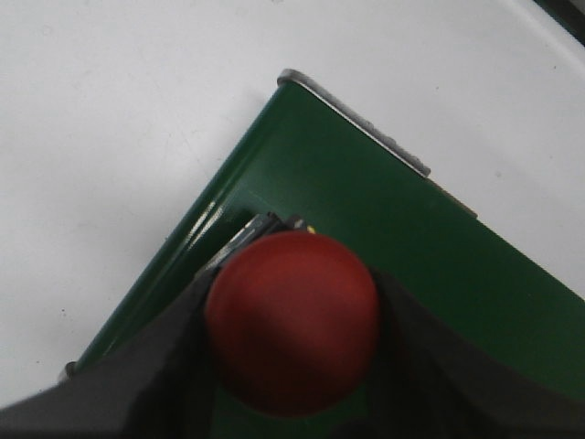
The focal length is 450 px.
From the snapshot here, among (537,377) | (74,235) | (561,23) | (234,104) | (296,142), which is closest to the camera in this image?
(296,142)

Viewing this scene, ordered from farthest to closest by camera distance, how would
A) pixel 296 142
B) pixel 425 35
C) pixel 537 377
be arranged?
1. pixel 425 35
2. pixel 537 377
3. pixel 296 142

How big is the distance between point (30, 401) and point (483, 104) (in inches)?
11.71

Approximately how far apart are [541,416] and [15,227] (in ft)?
0.804

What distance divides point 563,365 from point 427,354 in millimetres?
181

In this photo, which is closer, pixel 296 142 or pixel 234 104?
pixel 296 142

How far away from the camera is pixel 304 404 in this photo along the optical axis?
0.323ft

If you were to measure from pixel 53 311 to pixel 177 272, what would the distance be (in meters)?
0.098

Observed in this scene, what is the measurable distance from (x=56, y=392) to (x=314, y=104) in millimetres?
153

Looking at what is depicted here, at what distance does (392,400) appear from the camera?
0.098m

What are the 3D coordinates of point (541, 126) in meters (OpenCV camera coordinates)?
(0.168, -0.049, 0.305)

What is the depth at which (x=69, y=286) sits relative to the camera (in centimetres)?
23.5

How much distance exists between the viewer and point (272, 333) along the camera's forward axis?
0.320 feet

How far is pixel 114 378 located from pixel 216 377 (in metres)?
0.037

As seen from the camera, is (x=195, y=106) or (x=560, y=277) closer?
(x=195, y=106)

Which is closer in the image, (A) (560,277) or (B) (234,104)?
(B) (234,104)

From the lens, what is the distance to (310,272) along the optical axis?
0.334 ft

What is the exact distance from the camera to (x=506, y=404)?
6.4cm

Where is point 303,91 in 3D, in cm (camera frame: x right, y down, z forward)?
(0.4, -4.7, 19.5)

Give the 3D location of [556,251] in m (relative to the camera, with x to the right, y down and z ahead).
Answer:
(0.176, 0.035, 0.303)

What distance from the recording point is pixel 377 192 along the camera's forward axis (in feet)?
0.658

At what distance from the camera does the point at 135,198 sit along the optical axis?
0.804ft

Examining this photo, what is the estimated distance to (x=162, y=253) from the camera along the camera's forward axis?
0.609 feet
